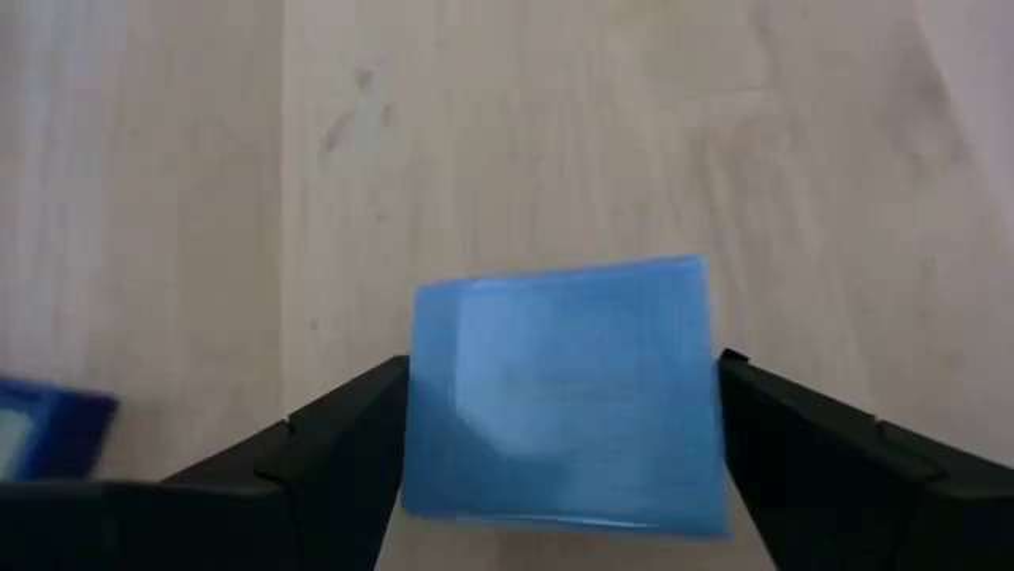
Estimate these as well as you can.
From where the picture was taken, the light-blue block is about 88 mm away.
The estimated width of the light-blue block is 55 mm.
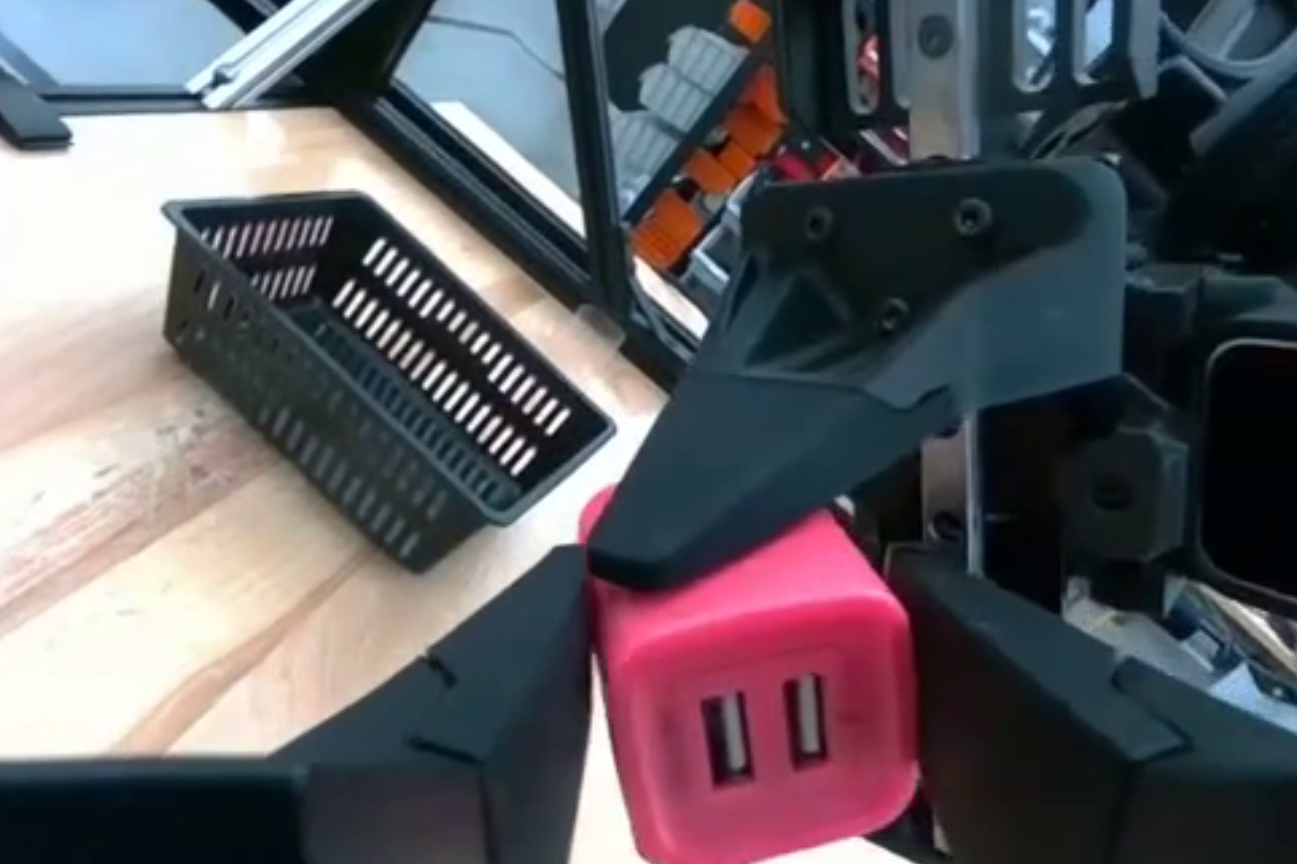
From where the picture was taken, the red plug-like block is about 87 mm away.
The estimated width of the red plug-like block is 32 mm.
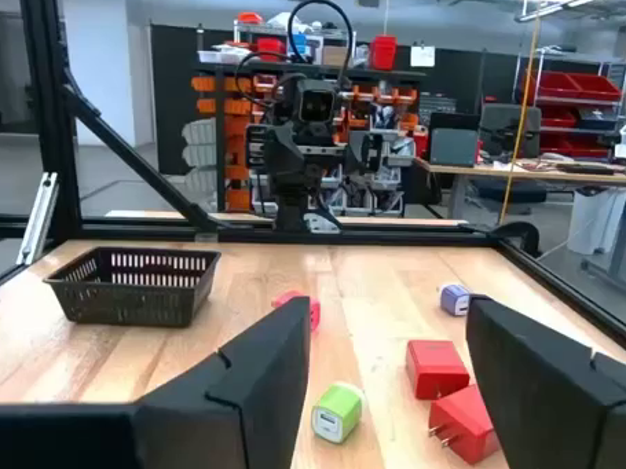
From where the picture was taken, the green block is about 325 mm away.
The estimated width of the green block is 43 mm.
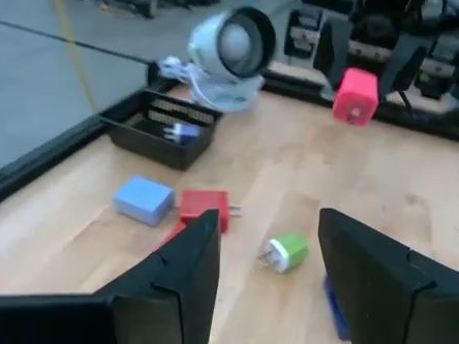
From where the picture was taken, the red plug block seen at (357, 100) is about 291 mm away.
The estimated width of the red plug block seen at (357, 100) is 35 mm.
